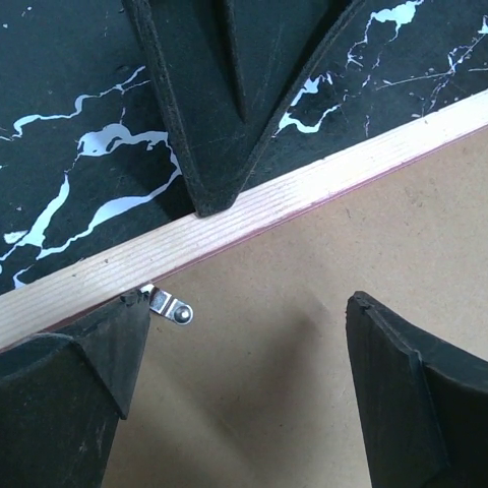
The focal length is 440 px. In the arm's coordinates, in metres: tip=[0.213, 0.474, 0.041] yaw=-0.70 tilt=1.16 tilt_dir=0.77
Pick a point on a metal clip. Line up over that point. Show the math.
Metal clip: pixel (166, 305)
Spot straight below the gripper: (235, 308)
Offset right in the image ≈ -0.025 m
Offset up in the image ≈ 0.000 m
Image right, in the arm's axes = (cos(yaw), sin(yaw)) = (cos(-0.70), sin(-0.70)) = (0.765, -0.644)
Image up, in the arm's axes = (-sin(yaw), cos(yaw)) = (0.644, 0.765)
Move = offset right * image right + offset up * image up = -0.025 * (0.765, -0.644) + 0.000 * (0.644, 0.765) = (-0.019, 0.016) m
Goal = tip + move = (0.213, 0.474) + (-0.019, 0.016) = (0.194, 0.490) m
Distance to move = sqrt((-0.019)^2 + 0.016^2) = 0.025 m
Already lined up (within 0.02 m)? 0.025 >= 0.02, so no
